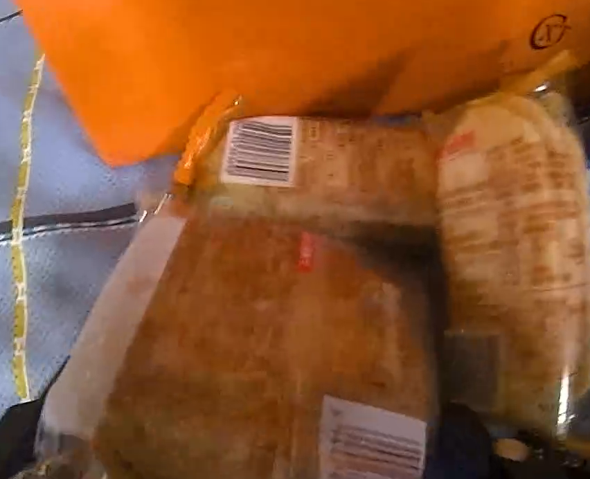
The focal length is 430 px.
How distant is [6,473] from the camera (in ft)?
0.173

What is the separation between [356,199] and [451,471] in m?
0.072

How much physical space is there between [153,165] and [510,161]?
112mm

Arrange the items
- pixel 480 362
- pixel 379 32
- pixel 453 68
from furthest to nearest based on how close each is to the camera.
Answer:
pixel 453 68 → pixel 379 32 → pixel 480 362

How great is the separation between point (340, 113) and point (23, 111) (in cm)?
13.3

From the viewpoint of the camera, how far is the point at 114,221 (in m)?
0.131

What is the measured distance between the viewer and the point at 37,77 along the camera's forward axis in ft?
0.529

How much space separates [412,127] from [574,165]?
5.9 centimetres

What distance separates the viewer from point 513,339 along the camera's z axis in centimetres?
8.5

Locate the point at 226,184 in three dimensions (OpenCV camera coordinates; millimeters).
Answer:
(-18, -15, 113)

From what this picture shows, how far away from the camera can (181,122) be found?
0.418 ft

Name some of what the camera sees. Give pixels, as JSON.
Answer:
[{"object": "clear-wrapped brown pastry", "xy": [259, 349]}]

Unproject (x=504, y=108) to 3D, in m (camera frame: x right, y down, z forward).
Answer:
(0.051, -0.031, 0.091)

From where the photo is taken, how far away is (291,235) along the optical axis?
0.107m

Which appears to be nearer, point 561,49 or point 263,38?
point 263,38

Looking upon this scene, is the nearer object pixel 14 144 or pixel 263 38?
pixel 263 38

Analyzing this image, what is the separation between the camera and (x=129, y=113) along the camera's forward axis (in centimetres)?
11.7

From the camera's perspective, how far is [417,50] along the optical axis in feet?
0.401
